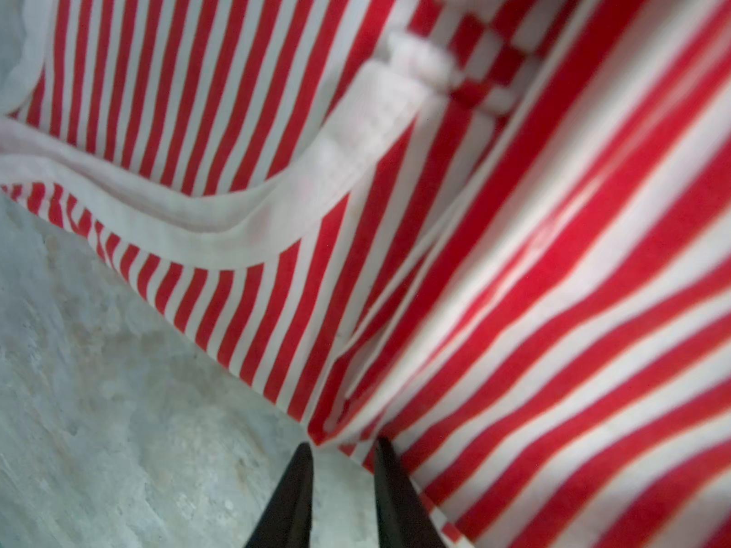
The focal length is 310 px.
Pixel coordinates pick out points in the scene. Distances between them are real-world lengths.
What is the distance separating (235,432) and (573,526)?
110mm

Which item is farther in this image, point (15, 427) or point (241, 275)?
point (15, 427)

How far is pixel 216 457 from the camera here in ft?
0.405

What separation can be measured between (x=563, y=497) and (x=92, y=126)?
182mm

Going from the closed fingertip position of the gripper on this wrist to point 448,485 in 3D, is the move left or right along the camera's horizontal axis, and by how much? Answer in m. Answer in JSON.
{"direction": "right", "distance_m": 0.031}

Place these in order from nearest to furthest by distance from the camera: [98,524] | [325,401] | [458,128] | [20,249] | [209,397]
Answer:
[458,128] → [325,401] → [209,397] → [20,249] → [98,524]

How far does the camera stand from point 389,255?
0.261ft

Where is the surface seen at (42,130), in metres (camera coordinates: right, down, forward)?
(-0.126, -0.053, 0.112)

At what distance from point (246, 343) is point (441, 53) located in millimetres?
93

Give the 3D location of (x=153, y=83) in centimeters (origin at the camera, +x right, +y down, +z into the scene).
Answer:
(-6.7, -5.6, 9.3)

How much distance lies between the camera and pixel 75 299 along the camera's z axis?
0.131m

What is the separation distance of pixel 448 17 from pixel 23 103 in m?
0.159

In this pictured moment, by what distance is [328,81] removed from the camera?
0.242ft

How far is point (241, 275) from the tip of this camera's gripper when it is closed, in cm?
6.1

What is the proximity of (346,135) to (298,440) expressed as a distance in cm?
9.4

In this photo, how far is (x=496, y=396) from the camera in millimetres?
77

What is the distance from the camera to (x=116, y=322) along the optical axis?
0.125m

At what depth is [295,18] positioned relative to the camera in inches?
2.83

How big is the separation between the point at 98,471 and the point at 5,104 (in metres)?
0.176

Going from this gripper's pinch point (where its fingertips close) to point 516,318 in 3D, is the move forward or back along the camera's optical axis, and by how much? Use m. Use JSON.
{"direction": "back", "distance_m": 0.022}

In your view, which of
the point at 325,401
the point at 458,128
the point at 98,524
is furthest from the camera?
the point at 98,524

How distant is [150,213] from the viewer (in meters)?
0.102

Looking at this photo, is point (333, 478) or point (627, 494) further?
point (333, 478)

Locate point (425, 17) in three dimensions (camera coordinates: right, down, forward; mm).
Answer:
(11, -48, 63)

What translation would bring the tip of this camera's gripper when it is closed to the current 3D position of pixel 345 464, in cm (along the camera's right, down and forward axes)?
(0.1, 0.7, 0.9)

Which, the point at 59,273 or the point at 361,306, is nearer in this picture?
the point at 361,306

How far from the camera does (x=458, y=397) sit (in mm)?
80
